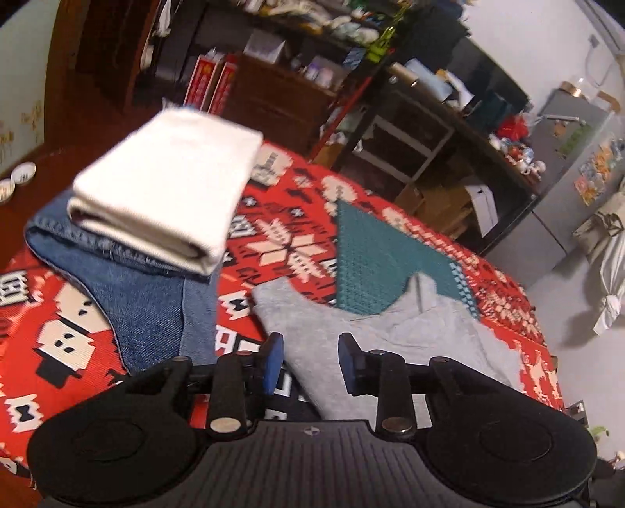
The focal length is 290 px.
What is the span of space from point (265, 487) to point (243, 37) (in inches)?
76.76

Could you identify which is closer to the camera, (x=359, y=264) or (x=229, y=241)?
(x=229, y=241)

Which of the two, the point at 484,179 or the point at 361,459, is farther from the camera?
the point at 484,179

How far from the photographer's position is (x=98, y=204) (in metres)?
0.178

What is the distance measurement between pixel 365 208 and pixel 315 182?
101mm

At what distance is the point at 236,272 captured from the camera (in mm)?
283

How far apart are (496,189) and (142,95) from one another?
2150 mm

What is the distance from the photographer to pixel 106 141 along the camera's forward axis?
100.4cm

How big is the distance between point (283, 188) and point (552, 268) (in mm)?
1847

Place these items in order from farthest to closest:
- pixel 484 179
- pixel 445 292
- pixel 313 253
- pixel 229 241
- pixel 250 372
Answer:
pixel 484 179 → pixel 445 292 → pixel 313 253 → pixel 229 241 → pixel 250 372

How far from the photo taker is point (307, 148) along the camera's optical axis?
4.513ft

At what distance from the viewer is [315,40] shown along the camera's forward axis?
1067mm

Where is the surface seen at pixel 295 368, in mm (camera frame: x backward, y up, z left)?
(-232, -80, 14)

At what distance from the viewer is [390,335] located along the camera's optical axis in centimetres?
30.8

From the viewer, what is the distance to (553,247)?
128.8 centimetres

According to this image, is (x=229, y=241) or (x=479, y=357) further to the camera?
(x=479, y=357)

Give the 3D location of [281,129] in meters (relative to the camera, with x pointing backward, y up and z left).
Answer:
(-1.331, 0.716, 0.154)

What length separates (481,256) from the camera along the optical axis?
1.457 m

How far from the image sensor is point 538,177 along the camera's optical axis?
3.725 feet

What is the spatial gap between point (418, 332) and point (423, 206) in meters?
1.370

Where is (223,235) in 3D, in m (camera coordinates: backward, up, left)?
(-0.220, 0.028, 0.070)

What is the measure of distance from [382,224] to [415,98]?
0.899 metres

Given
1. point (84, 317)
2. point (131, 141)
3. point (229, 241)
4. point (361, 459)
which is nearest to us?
point (361, 459)
